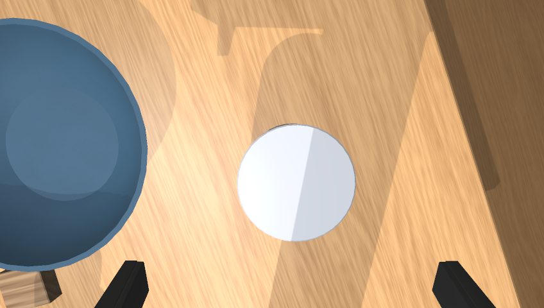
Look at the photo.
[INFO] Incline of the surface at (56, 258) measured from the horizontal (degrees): 70°
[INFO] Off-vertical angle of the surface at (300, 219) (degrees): 90°
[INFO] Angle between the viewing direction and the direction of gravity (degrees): 5°
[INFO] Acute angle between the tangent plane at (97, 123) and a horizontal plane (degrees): 1°
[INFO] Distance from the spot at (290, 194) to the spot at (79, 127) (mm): 140 mm
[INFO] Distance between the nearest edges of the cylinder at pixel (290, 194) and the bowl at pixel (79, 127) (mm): 49 mm
